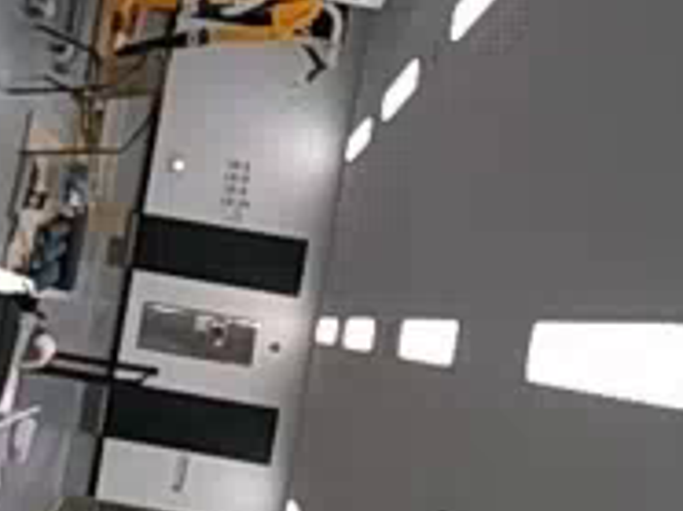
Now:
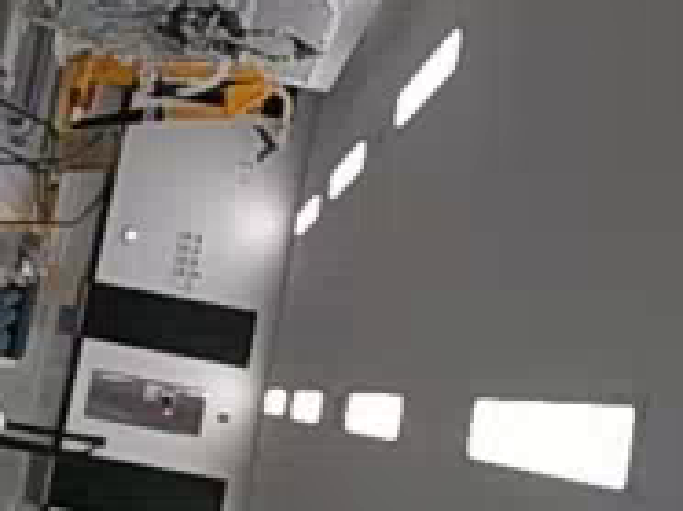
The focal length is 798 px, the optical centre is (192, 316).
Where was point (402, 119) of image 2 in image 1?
[458, 33]
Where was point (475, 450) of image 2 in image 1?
[533, 374]
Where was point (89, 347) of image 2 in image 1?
[140, 279]
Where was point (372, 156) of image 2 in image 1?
[426, 75]
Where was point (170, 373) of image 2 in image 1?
[221, 303]
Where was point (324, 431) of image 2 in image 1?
[378, 359]
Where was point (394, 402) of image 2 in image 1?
[449, 327]
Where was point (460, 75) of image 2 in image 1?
out of view
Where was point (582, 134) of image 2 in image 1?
[654, 37]
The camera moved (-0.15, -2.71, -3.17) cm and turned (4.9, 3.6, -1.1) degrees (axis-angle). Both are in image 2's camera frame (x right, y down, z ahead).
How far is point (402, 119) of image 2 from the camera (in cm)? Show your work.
Same point in image 1: (458, 33)
Lens distortion: small
With the camera's turn undone = (458, 33) rotated by (-4.9, -3.6, 1.1) degrees = (402, 117)
Parallax in y = 117 − 119 = -2 px, too small to triangulate
Depth by eye ≈ 618.1 cm
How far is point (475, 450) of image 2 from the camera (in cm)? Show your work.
Same point in image 1: (533, 374)
Lens distortion: small
With the camera's turn undone = (533, 374) rotated by (-4.9, -3.6, 1.1) degrees = (476, 447)
Parallax in y = 447 − 450 = -3 px, too small to triangulate
Depth by eye ≈ 366.0 cm
